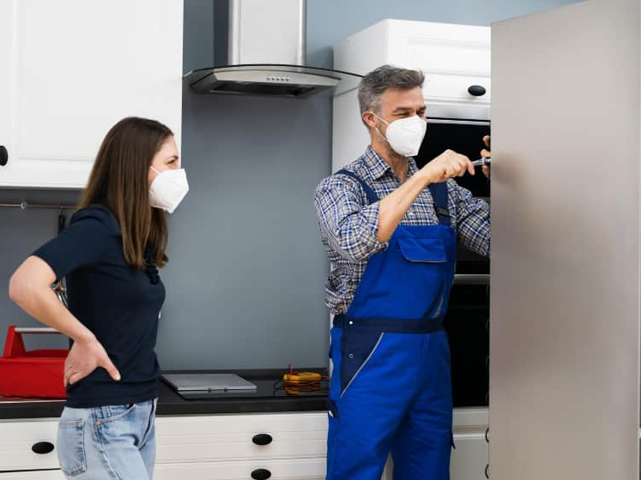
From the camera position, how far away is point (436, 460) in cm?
266

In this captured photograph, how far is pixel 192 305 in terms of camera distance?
3.40m

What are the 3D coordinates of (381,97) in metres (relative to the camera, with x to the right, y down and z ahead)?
(0.17, -0.39, 2.69)

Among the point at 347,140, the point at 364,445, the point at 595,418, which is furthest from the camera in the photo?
the point at 347,140

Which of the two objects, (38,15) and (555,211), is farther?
(38,15)

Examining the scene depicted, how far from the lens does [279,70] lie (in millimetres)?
3027

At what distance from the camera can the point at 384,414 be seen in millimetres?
2546

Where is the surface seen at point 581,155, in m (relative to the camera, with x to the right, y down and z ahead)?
(0.53, -0.17, 1.96)

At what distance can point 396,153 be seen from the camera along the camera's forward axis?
2.71m

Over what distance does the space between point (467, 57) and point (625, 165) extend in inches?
50.9

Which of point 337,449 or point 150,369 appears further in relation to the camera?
point 337,449

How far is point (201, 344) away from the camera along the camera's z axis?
134 inches

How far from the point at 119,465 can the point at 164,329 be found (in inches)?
53.4

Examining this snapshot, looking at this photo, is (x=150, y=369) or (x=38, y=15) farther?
(x=38, y=15)

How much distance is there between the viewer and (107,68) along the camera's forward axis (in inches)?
117

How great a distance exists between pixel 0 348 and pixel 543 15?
2.10 meters

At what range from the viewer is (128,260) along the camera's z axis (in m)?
2.07

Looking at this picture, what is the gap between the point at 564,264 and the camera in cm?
201

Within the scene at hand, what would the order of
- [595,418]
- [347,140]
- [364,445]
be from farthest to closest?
[347,140] → [364,445] → [595,418]

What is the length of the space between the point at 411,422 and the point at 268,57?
125cm

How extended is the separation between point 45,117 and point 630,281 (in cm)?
183

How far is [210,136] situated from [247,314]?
63 cm

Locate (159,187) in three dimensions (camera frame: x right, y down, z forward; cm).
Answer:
(-36, -12, 219)
